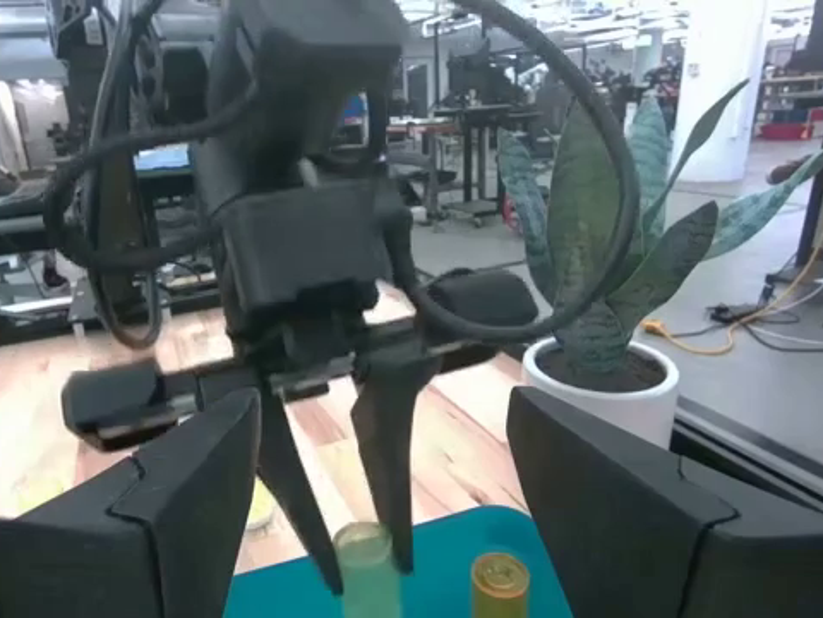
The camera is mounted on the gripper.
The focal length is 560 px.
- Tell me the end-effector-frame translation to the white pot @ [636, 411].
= Right 0.170 m, down 0.115 m, forward 0.191 m.
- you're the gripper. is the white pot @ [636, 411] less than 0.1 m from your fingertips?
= No.
